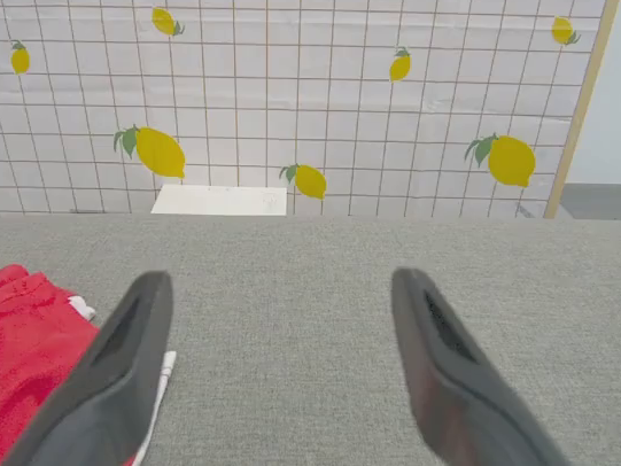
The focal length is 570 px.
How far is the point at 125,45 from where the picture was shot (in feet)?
2.813

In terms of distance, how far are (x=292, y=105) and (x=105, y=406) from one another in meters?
0.873

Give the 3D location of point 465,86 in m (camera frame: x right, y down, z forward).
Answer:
(0.240, -0.230, 0.915)

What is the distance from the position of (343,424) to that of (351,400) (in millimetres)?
17

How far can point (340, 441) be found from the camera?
0.271m

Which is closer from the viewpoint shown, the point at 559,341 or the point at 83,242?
the point at 559,341

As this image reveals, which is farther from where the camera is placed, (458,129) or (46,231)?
(458,129)

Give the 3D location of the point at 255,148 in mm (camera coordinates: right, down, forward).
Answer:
(-96, -144, 957)

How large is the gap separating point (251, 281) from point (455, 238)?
169 millimetres

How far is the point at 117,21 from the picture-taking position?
0.836m

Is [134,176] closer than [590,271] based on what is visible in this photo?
No

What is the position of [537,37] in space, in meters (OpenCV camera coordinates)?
(0.337, -0.293, 0.879)

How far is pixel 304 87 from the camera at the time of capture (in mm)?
905

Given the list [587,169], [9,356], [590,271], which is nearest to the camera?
[9,356]

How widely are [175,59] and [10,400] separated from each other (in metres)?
0.725

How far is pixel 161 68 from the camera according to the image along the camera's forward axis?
87.7cm

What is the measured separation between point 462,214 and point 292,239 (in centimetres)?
65.9

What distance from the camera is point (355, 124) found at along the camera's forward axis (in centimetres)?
94.1

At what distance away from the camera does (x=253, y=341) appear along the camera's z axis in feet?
1.080

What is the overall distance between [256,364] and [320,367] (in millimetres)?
36

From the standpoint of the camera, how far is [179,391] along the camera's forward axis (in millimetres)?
292

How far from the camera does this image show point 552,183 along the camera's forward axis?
100.1 cm

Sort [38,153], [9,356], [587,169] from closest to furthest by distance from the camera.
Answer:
[9,356], [38,153], [587,169]
